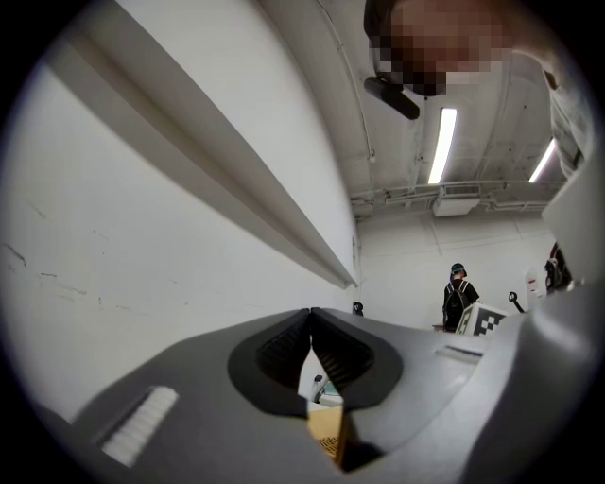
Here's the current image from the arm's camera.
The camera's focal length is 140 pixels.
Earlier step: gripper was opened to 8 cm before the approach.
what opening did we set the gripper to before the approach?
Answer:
8 cm
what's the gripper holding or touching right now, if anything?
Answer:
It doesn't look like it's gripping anything; the black fingertips meet at the far end with a gap between them.
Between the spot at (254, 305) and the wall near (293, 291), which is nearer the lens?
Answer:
the spot at (254, 305)
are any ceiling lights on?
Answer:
Yes, the long strip lights are on.
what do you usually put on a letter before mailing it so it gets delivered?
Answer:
A postage stamp and an address
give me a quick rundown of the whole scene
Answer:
Fisheye view over a grey gripper with black ribbed fingers, in a white-walled room with exposed ceiling pipes. Someone with a blurred face leans in at the top right, and another person in dark clothes stands in the background. A black-and-white checkered marker is visible near that background person.
